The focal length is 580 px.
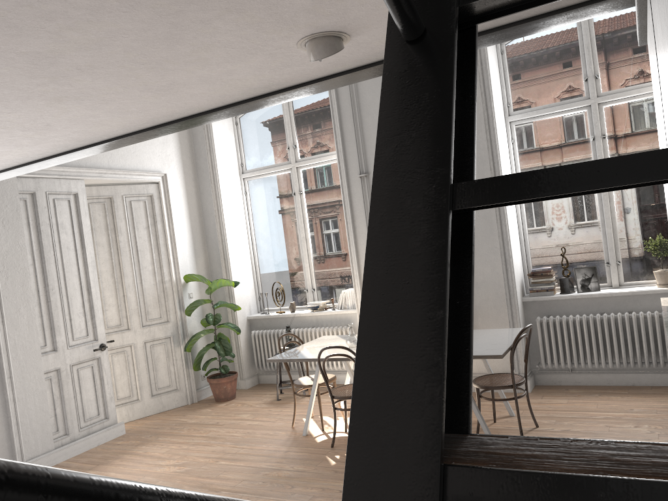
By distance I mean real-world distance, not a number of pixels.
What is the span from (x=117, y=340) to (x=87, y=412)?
0.99 metres

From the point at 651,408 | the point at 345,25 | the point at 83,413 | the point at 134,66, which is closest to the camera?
the point at 345,25

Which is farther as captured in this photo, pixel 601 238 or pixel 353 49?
pixel 601 238

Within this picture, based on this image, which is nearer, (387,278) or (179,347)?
(387,278)

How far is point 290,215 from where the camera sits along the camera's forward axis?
778 centimetres

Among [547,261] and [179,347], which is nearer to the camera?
[547,261]

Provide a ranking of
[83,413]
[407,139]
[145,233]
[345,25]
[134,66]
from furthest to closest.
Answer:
[145,233], [83,413], [134,66], [345,25], [407,139]

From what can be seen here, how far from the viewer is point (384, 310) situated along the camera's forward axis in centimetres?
50

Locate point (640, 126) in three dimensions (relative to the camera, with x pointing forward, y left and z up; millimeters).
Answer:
(5752, -3052, 1285)

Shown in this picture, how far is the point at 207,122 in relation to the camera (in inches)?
111

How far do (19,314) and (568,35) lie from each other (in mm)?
6126

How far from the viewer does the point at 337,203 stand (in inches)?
293

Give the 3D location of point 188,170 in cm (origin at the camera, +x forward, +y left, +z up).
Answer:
(770, 194, 113)

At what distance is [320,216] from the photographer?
24.8 feet

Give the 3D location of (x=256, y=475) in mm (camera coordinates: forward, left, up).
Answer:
(4692, 632, -1782)

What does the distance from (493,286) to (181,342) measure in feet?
12.7

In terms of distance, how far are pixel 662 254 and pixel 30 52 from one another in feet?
18.3

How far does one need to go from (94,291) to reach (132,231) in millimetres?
1022

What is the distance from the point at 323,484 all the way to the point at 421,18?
4.22 meters

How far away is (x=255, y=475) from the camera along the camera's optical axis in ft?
15.4

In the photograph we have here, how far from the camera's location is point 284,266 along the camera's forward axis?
7.90 meters

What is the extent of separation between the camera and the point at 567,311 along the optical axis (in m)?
6.00

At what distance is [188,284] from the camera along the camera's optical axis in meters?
7.49
